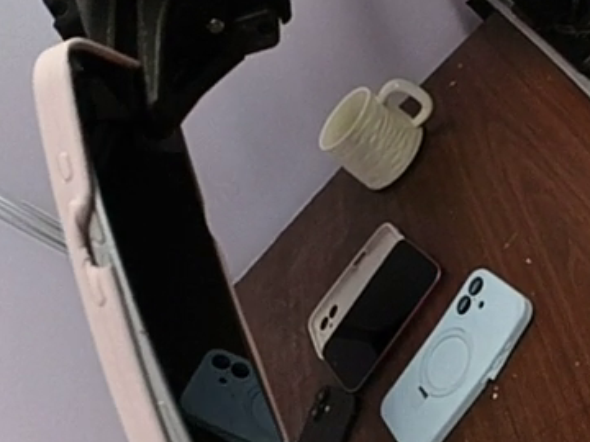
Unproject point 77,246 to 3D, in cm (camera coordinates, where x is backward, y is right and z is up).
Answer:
(-12.5, -5.2, -0.5)

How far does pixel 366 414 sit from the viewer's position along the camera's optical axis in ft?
1.535

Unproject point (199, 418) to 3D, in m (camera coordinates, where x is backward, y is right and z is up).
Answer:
(-0.141, -0.027, -0.052)

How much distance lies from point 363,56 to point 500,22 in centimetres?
19.8

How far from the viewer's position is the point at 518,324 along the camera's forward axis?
1.178 ft

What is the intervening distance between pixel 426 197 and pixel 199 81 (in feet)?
1.300

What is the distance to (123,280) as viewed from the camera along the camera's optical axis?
0.412ft

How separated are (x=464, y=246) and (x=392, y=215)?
0.143 meters

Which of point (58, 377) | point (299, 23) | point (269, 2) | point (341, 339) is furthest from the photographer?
point (58, 377)

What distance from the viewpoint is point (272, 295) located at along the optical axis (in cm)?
77.8

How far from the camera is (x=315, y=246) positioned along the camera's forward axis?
735 mm

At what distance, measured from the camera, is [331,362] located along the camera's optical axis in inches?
20.94

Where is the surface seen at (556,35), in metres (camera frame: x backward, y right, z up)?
(-0.486, 0.253, 0.191)

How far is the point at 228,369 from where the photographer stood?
0.542ft

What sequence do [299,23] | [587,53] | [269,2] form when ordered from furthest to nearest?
[299,23] > [587,53] > [269,2]

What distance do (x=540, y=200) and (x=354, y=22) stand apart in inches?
15.99

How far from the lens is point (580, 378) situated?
30.2 centimetres

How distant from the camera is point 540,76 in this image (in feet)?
1.632

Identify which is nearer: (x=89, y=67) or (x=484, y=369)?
(x=89, y=67)

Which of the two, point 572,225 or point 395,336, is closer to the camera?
point 572,225

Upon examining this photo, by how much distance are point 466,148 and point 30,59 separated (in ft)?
2.102

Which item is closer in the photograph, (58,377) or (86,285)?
(86,285)

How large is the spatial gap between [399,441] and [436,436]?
1.56 inches
